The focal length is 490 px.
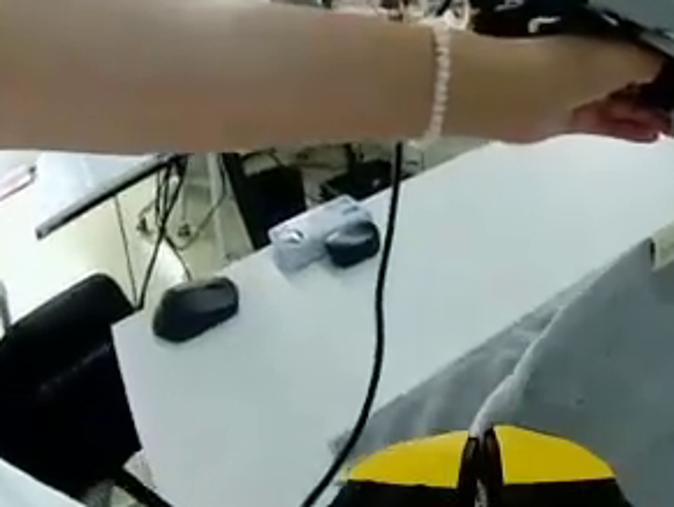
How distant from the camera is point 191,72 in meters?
0.17

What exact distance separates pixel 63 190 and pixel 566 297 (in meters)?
0.59

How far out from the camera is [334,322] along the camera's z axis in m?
0.46

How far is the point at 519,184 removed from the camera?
0.58 meters

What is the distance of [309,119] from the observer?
191 millimetres

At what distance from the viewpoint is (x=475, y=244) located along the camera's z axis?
501mm

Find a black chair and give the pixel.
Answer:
(47, 378)

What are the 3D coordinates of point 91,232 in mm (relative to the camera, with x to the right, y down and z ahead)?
(-1462, -87, 2620)

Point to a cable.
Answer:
[378, 297]

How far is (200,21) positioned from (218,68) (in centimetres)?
2.0

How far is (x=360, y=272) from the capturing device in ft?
1.67

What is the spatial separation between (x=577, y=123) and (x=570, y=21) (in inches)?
2.27

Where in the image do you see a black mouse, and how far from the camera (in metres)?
[195,306], 0.481 metres

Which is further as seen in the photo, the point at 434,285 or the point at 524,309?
the point at 434,285

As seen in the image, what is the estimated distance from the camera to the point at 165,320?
472mm

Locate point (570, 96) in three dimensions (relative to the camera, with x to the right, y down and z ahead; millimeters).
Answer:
(106, -73, 198)

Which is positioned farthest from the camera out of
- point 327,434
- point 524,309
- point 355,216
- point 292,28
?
point 355,216

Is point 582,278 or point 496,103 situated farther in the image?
point 582,278

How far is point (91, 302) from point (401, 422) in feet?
2.77

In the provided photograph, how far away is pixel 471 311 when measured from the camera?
422 millimetres
